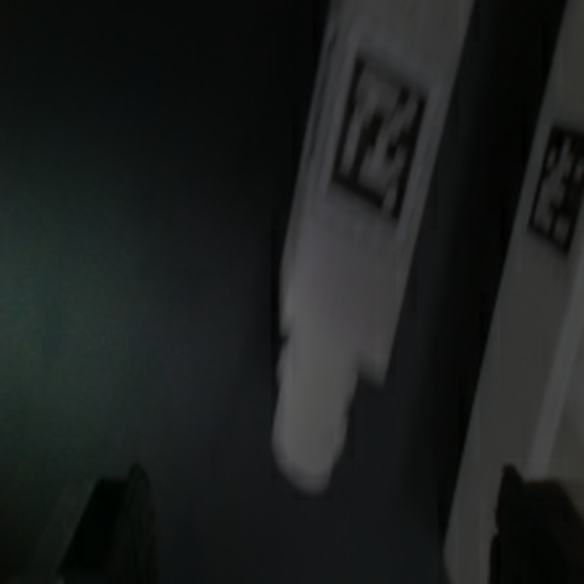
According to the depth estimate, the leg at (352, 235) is eleven centimetres from the camera.
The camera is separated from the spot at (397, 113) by ten centimetres.
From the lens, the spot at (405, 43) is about ten centimetres away.
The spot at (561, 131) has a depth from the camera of thirteen centimetres.
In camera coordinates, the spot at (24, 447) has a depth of fourteen centimetres.
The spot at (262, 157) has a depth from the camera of thirteen centimetres.
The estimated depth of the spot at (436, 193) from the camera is fourteen centimetres.
